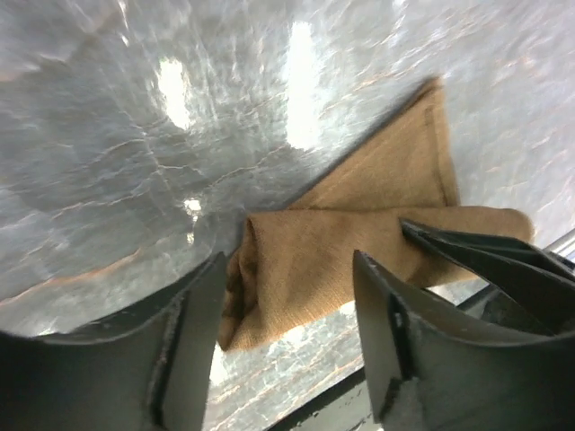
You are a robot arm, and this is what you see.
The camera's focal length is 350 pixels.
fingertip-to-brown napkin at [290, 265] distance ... 2.1 centimeters
